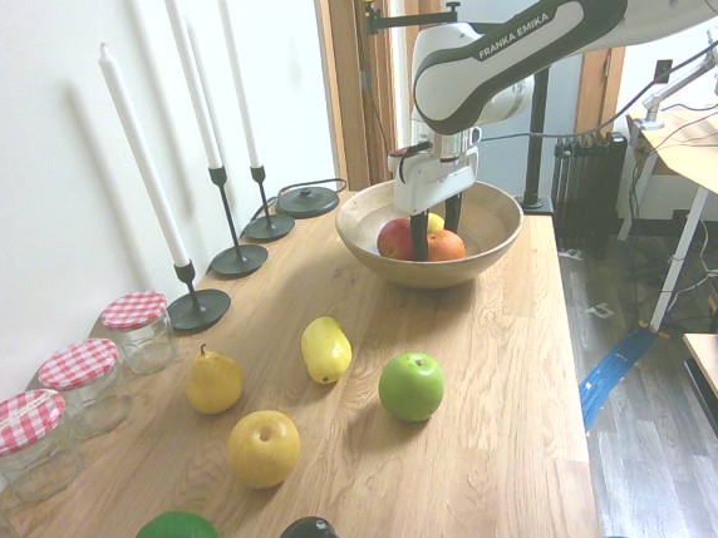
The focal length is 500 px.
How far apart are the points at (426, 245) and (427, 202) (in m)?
0.075
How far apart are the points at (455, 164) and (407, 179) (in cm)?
12.0
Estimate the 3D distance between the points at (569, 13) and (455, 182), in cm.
33.8
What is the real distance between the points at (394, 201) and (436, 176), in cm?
7.7
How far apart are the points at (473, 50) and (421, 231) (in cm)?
29.3
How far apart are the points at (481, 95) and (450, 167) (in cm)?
21.9
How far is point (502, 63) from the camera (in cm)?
53.0
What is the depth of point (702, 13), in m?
0.466
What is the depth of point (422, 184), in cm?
70.8
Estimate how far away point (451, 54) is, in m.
0.564
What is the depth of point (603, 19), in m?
0.468
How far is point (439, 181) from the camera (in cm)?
74.7
